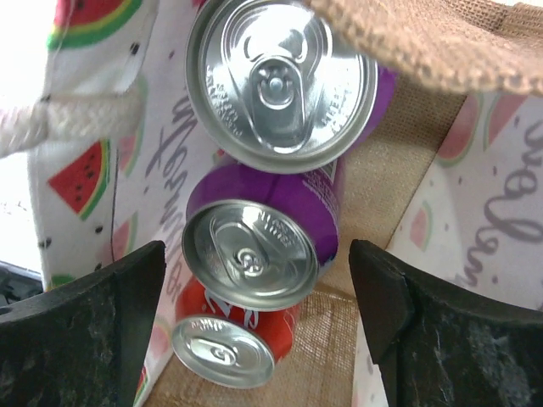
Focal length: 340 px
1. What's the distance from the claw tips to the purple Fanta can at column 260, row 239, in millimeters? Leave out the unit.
29
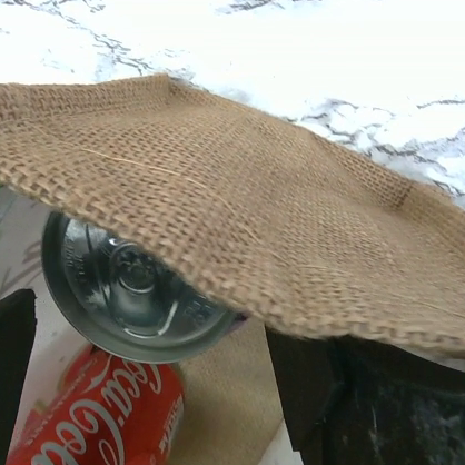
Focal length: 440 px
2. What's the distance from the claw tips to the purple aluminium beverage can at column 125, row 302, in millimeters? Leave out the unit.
36
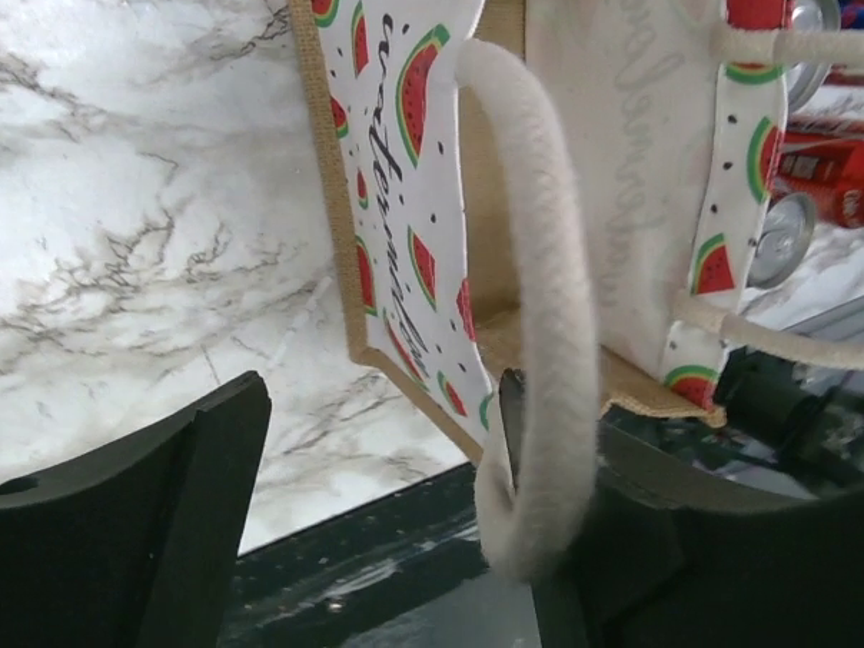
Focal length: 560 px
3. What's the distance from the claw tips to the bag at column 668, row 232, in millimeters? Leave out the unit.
170
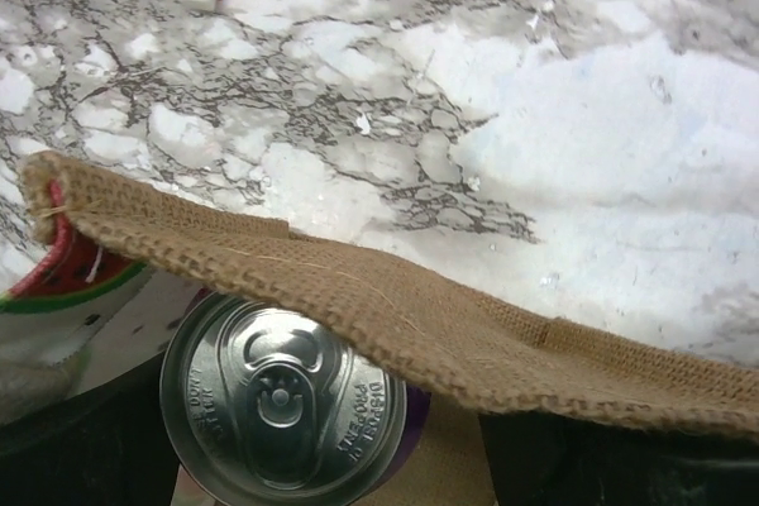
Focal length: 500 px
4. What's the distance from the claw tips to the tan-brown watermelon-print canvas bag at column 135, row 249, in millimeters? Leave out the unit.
85
